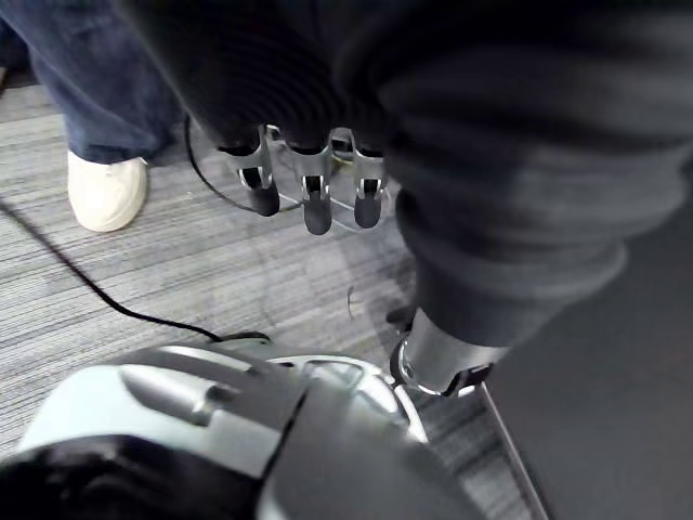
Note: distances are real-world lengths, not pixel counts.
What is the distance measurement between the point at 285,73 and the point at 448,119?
0.114 ft

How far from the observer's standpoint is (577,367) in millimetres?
316

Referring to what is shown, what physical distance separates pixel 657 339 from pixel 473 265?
0.892 ft

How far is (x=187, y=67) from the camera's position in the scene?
63mm

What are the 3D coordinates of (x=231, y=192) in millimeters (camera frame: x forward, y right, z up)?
(620, -242, 155)

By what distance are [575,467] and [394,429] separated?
0.387 m

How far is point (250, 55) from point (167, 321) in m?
0.568

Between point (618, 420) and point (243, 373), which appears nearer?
point (243, 373)

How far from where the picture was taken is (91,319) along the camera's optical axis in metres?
0.507

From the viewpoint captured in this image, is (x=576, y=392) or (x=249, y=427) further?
(x=576, y=392)

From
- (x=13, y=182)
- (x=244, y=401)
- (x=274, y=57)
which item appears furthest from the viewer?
(x=13, y=182)

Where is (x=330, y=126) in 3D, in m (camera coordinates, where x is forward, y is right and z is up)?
(0.081, -0.007, 0.037)

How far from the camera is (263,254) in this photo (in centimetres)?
60.8

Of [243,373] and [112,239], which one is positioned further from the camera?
[112,239]

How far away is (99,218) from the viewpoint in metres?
0.526

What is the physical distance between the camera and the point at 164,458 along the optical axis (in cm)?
7.0

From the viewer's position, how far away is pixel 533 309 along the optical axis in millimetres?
82

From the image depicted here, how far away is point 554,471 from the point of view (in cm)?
39.2

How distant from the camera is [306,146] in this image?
8.9 cm

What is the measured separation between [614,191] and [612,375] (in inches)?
12.34

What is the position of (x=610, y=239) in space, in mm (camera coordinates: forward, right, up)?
(66, 51, 7)

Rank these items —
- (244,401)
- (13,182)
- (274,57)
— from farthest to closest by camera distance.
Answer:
(13,182)
(244,401)
(274,57)
